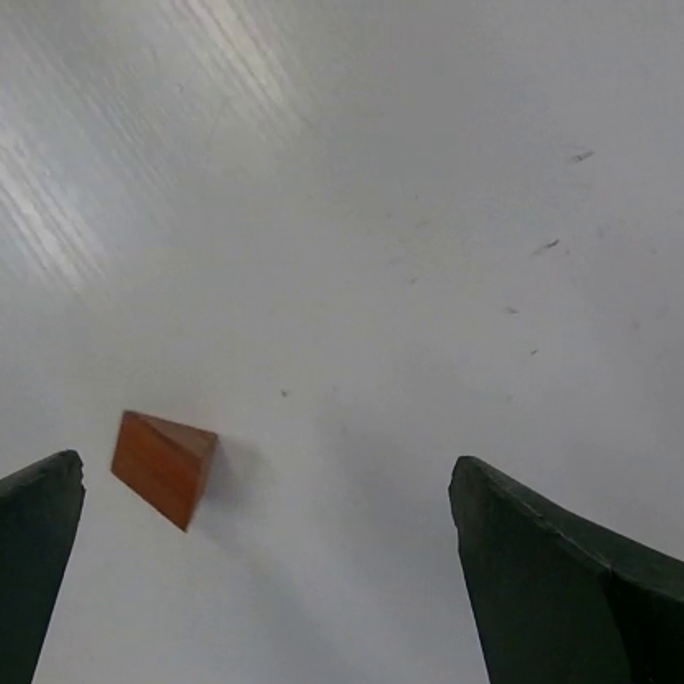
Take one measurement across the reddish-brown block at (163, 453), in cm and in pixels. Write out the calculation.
Physical span ≈ 3.4 cm
Edge pixels: (150, 502), (172, 422)
Span in the image = √((172 − 150)² + (502 − 422)²) = 83 px
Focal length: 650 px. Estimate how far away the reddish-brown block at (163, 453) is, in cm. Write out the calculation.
Depth = focal length × physical span / span in the image = 650 × 3.4 / 83 = 26.6 cm
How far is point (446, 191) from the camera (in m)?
0.26
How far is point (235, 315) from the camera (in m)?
0.27
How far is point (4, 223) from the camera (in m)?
0.27
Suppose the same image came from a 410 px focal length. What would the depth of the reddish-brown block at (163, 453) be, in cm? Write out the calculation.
Depth = focal length × physical span / span in the image = 410 × 3.4 / 83 = 16.8 cm
